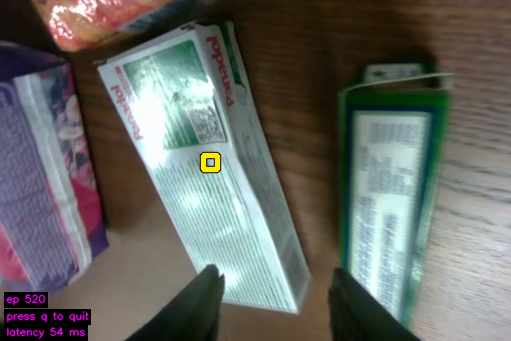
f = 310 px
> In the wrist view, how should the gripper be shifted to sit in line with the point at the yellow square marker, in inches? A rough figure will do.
It needs 1in to the left and 1in up.
